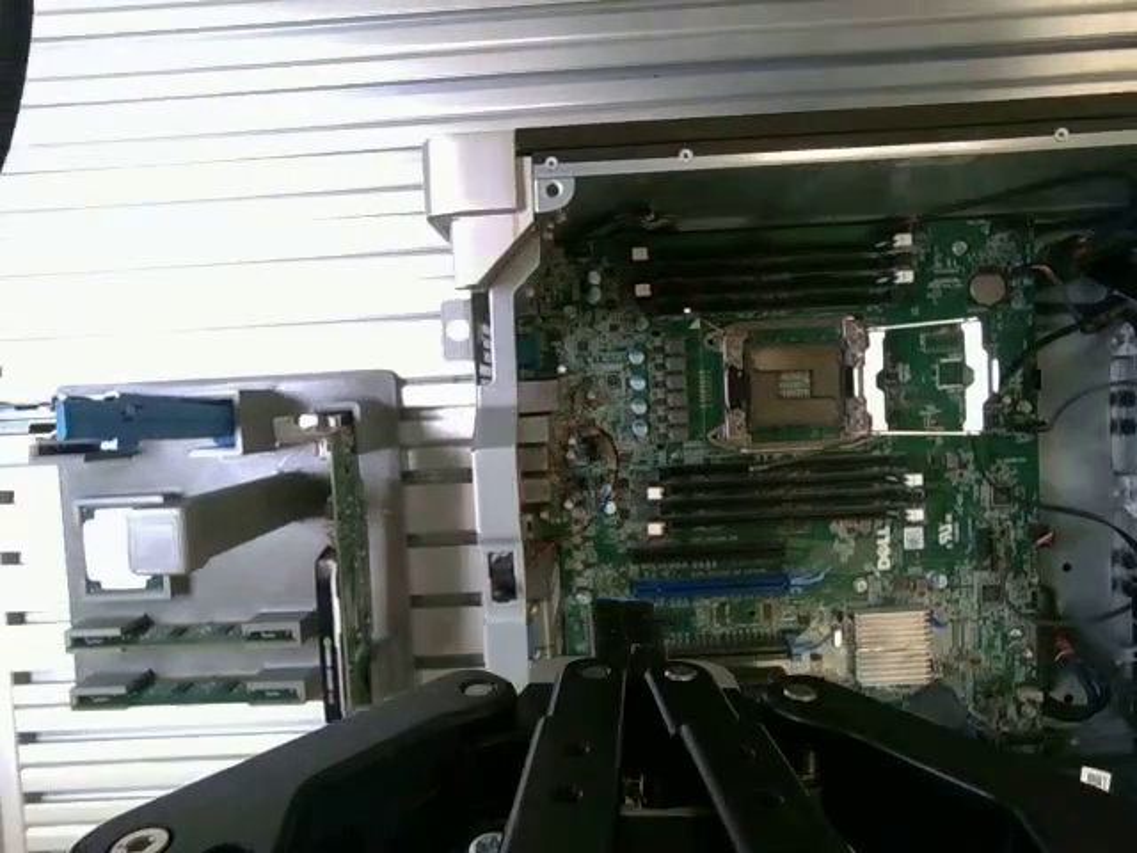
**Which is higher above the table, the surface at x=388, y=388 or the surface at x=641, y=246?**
the surface at x=641, y=246

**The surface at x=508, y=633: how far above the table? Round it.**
approximately 17 cm

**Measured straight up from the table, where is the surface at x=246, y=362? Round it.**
approximately 0 cm

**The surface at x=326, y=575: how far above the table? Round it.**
approximately 8 cm

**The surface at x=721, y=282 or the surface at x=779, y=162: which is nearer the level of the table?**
the surface at x=721, y=282

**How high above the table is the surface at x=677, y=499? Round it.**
approximately 2 cm

